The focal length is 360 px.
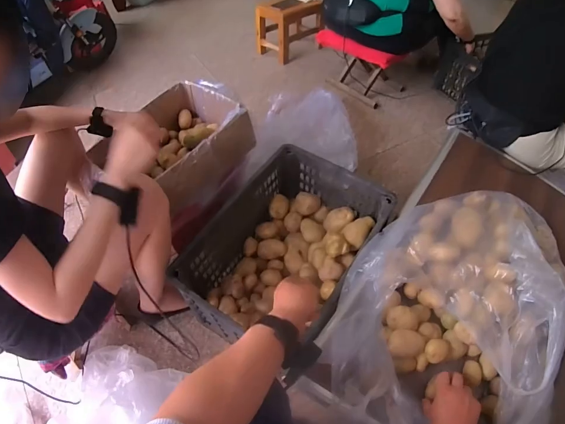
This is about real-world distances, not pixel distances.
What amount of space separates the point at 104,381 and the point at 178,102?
845mm

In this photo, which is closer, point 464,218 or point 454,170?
point 464,218

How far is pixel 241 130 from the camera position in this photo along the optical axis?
978mm

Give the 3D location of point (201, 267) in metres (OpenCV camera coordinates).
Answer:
(-0.200, 0.134, 0.873)

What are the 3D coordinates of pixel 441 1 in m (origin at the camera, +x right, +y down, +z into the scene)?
(0.591, -0.837, 1.140)

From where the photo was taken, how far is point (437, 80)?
1.675 meters

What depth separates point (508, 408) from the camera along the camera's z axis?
51.7cm

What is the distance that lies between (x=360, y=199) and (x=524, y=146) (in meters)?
0.618

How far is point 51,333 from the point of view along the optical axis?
0.609 meters

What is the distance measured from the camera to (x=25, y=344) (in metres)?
0.577

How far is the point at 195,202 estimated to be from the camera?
3.133 feet

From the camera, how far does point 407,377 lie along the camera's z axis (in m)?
0.621

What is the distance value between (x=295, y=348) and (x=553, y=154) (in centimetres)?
109.5

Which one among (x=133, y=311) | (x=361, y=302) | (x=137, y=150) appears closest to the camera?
(x=137, y=150)

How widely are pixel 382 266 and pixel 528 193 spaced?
625mm

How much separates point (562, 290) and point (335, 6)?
124.3cm

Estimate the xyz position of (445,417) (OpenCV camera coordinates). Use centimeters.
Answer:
(26.0, 32.7, 47.2)

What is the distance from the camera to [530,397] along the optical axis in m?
0.500

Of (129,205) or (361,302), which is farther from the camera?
(361,302)

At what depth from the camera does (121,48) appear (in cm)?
220.9

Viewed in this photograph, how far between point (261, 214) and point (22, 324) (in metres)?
0.688

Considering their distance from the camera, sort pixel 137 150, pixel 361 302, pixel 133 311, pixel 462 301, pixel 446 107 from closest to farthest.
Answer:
pixel 137 150 → pixel 462 301 → pixel 361 302 → pixel 133 311 → pixel 446 107
